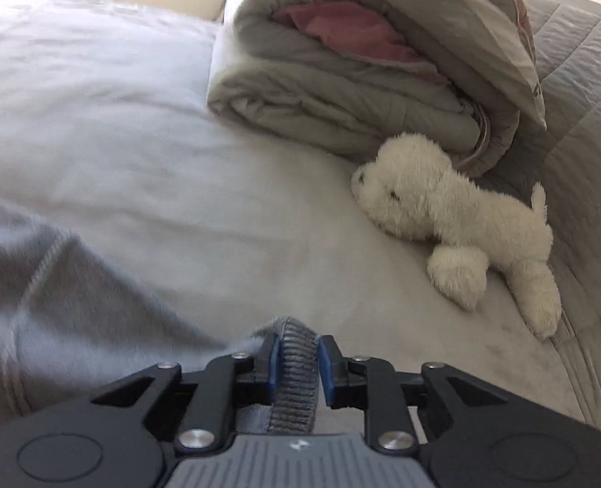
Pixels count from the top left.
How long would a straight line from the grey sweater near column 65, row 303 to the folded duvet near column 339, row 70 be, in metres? 0.417 m.
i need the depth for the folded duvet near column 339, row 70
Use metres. 0.412 m.
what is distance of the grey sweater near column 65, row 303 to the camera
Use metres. 0.129 m.
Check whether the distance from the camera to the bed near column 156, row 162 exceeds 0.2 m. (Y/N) Y.
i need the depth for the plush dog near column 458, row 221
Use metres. 0.328 m.
